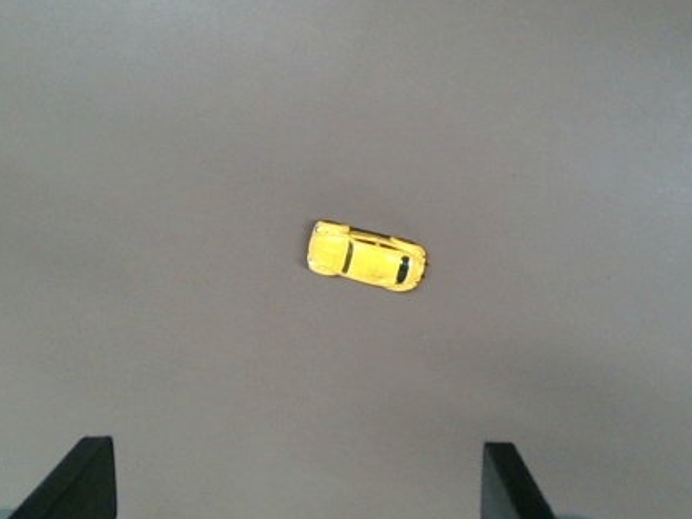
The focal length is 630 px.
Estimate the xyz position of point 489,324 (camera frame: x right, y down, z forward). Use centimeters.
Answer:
(13.4, 6.0, 59.1)

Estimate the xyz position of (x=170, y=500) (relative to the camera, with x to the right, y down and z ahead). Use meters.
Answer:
(-0.178, 0.244, 0.644)

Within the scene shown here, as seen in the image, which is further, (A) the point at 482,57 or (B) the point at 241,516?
(B) the point at 241,516

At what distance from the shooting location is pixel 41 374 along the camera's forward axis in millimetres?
624

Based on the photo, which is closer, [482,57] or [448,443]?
[482,57]

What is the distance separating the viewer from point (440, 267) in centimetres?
58.3

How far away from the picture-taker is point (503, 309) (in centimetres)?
58.7

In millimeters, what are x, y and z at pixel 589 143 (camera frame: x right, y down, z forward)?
(217, -104, 553)

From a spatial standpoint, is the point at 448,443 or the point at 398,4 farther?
the point at 448,443

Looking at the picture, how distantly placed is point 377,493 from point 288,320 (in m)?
0.20

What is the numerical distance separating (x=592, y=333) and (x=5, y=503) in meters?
0.61

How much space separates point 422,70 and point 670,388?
1.238 ft

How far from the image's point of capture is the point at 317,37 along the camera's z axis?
0.55 meters

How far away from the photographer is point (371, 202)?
1.887 feet

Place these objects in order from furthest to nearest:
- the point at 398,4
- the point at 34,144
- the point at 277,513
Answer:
the point at 277,513 → the point at 34,144 → the point at 398,4

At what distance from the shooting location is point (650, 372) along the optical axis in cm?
59.1

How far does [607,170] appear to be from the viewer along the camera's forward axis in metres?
0.56

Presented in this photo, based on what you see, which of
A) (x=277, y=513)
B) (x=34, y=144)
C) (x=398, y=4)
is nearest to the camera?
(x=398, y=4)

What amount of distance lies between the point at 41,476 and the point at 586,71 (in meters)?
0.66

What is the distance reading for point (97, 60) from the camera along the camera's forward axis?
560mm

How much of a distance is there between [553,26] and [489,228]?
186 mm

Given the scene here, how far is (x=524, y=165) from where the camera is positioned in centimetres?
56.0

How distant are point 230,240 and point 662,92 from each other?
1.345 ft
